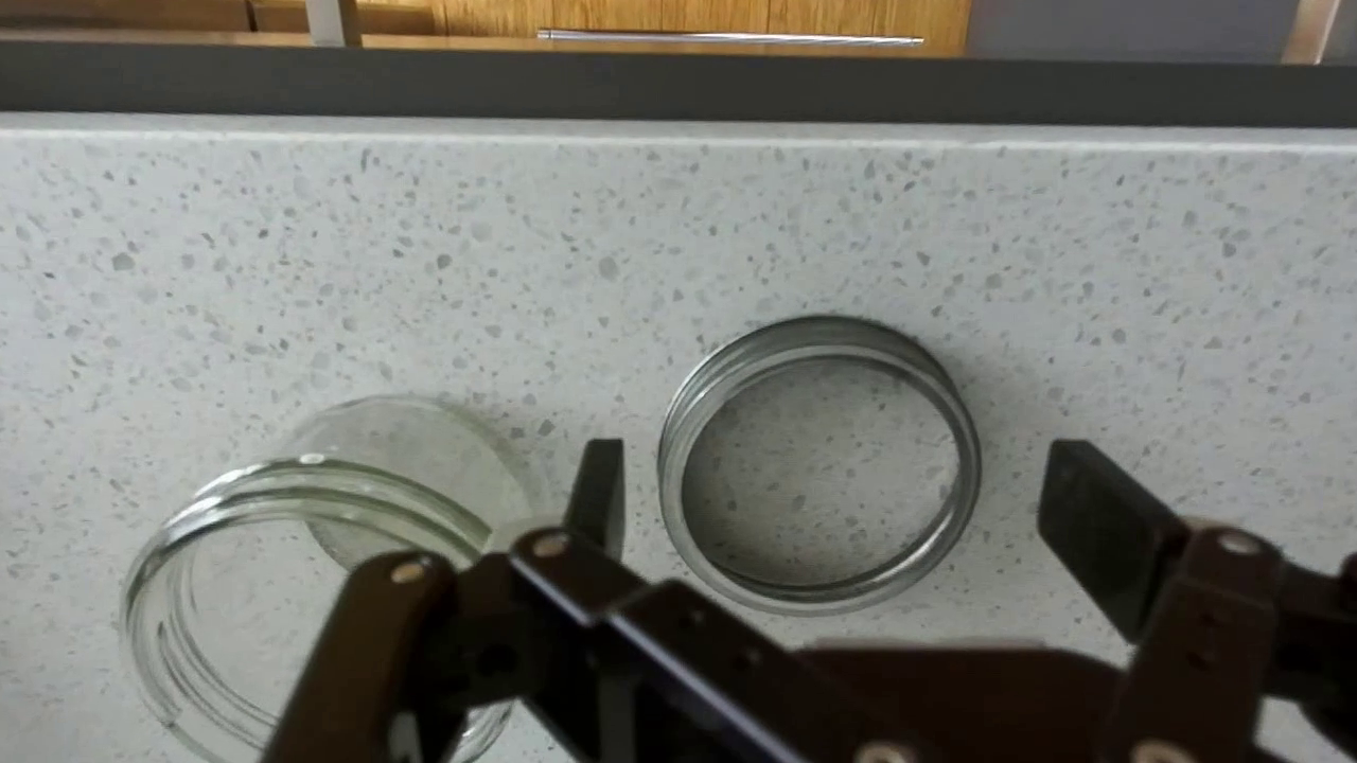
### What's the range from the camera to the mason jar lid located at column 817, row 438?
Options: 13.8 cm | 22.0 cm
22.0 cm

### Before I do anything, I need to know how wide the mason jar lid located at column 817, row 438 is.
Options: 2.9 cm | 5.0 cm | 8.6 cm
8.6 cm

